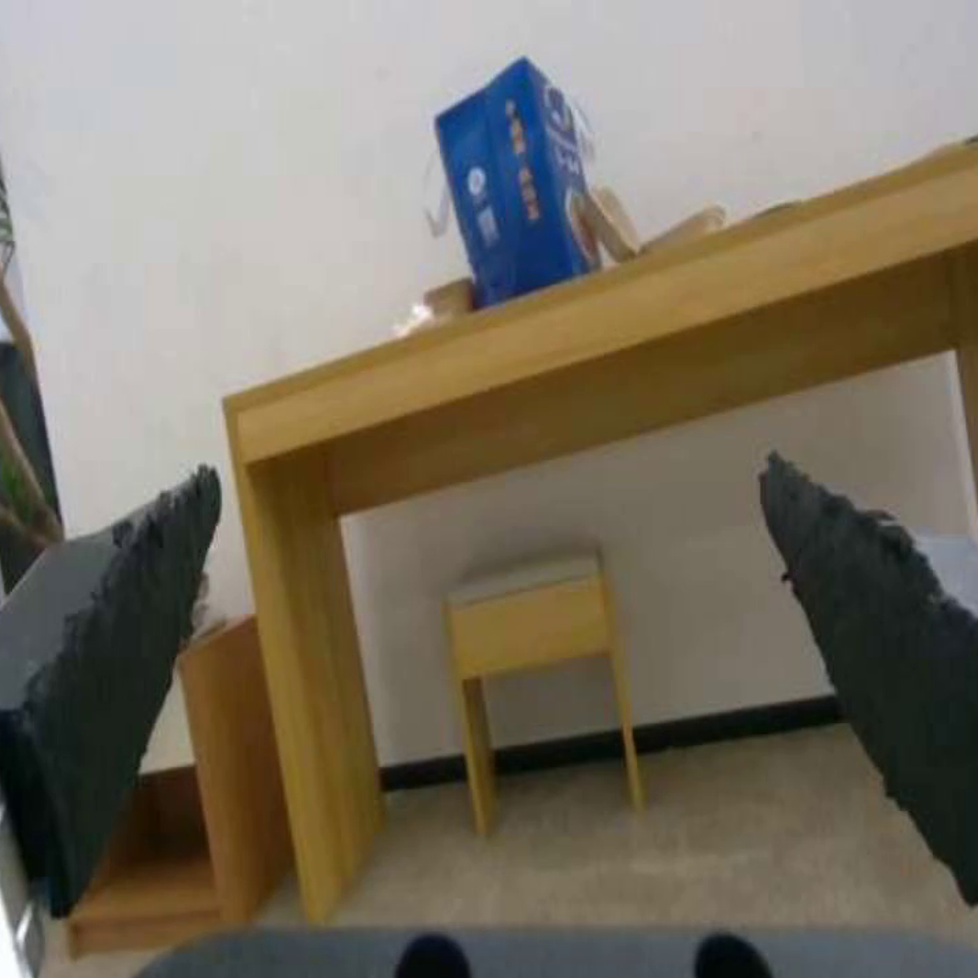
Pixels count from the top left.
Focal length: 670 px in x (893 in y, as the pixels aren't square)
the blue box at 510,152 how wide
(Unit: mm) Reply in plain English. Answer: Edge to edge, the blue box at 510,152 spans 248 mm.
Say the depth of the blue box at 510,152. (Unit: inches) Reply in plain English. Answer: The camera is separated from the blue box at 510,152 by 45.2 in.
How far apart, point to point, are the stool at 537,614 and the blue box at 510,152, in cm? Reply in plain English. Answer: The straight-line distance between the stool at 537,614 and the blue box at 510,152 is 65.1 cm.
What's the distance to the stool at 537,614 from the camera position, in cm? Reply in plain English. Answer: The depth of the stool at 537,614 is 132.8 cm.
